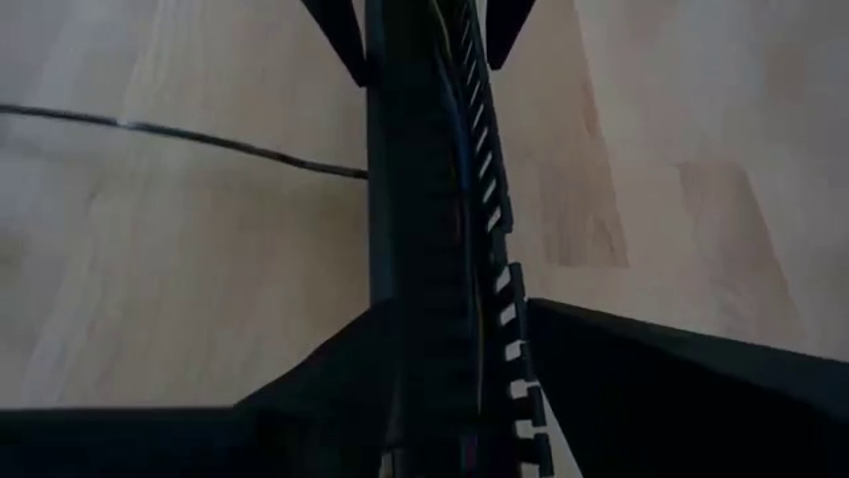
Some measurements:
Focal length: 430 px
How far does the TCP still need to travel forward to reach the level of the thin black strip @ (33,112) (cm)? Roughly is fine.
12 centimetres.
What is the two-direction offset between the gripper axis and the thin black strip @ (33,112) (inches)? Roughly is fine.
Left by 8 inches; up by 2 inches.
